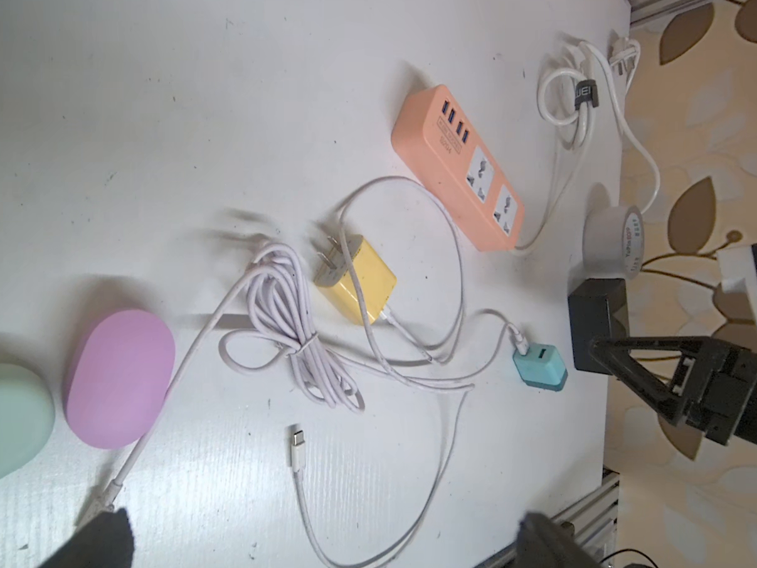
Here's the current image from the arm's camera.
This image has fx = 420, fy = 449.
Q1. Moving your eyes downward from the top of the picture, which do you hit first: the orange power strip or the teal USB charger block near x=539, y=366?
A1. The orange power strip

Q2. To protect a centred gripper from the pink case near x=125, y=361, on which side should a bumper pad go, right or left?
A2. Left

